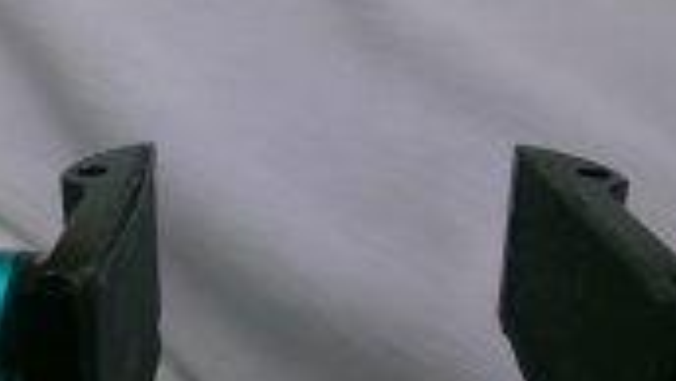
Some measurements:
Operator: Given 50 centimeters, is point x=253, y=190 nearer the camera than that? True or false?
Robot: true
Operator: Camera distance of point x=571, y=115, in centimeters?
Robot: Depth: 21.5 centimeters.
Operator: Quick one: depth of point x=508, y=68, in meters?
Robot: It's about 0.221 meters away.
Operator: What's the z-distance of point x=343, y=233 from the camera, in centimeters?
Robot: Close to 19.2 centimeters.
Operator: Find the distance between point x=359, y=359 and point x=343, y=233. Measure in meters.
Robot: Estimated: 0.029 meters.
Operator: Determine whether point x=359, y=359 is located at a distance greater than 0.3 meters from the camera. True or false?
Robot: false
